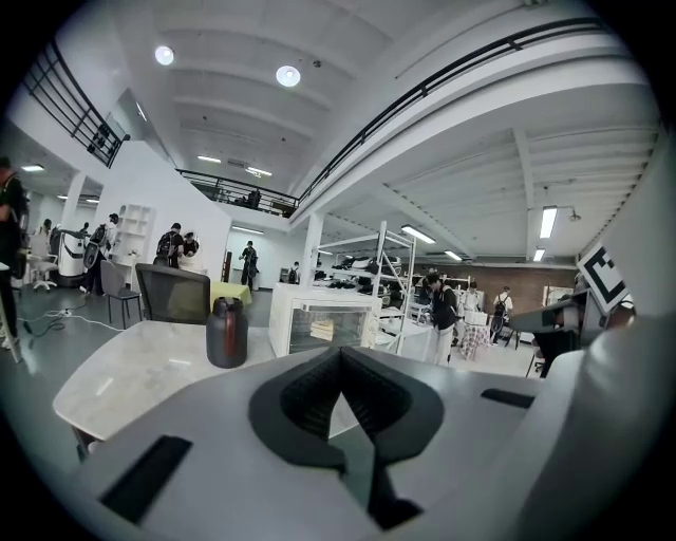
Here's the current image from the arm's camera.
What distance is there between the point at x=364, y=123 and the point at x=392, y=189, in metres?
About 2.124m

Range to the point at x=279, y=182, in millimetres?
About 6761mm

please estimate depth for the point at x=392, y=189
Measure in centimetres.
About 240.4cm

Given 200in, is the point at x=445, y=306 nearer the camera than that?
Yes

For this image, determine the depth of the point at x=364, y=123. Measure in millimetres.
About 2873mm

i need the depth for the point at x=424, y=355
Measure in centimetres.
About 232.9cm

